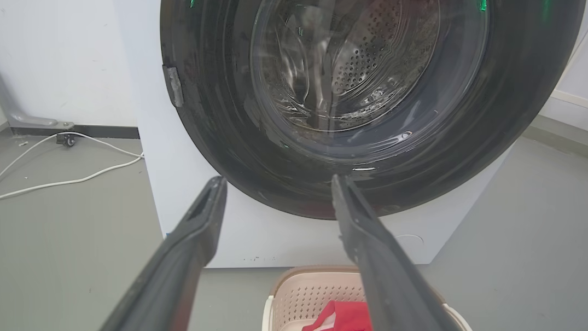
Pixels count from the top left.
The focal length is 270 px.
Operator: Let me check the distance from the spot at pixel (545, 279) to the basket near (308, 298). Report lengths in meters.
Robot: 0.676 meters
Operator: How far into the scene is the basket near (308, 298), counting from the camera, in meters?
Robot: 0.513 meters
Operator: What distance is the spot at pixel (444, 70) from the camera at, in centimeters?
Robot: 39.8 centimeters
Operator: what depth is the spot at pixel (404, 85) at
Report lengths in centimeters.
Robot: 43.7 centimeters
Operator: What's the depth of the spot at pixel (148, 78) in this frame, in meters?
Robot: 0.335 meters
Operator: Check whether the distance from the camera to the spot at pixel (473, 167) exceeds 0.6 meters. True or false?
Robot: false
